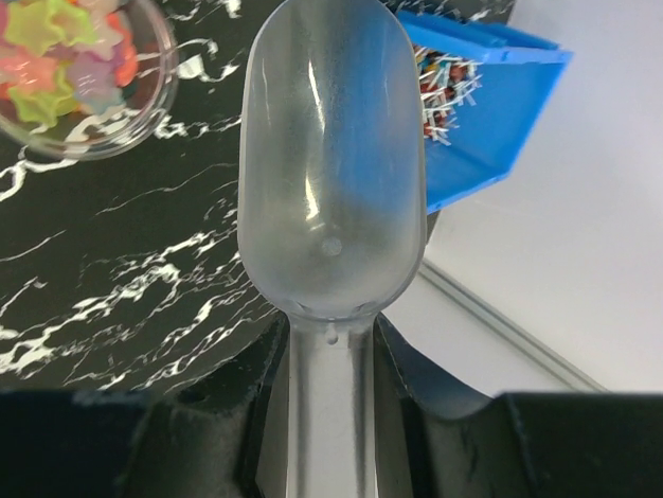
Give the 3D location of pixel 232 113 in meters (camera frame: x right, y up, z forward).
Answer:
(-0.075, 0.102, 0.314)

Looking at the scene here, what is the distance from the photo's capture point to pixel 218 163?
33.2cm

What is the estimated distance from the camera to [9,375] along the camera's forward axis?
1.004 feet

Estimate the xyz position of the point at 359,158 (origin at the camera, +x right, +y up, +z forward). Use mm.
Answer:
(8, 26, 118)

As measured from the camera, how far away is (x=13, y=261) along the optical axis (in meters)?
0.261

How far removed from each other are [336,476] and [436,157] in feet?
1.428

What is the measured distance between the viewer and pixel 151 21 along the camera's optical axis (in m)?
0.193

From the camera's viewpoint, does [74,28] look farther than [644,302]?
No

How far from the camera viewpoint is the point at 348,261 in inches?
4.61

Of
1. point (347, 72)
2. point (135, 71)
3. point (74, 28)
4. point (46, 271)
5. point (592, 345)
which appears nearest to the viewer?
point (347, 72)

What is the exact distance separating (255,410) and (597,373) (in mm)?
735

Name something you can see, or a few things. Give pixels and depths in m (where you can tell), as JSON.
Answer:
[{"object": "translucent plastic scoop", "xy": [330, 175], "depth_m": 0.116}, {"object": "small clear round cup", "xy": [169, 85]}]

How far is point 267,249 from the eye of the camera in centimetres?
11.8

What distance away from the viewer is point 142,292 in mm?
354

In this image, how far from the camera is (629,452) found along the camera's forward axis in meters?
0.030

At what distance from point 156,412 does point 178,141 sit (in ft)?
0.934

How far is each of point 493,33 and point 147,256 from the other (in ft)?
1.330

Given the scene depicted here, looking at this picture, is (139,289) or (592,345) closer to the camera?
(139,289)
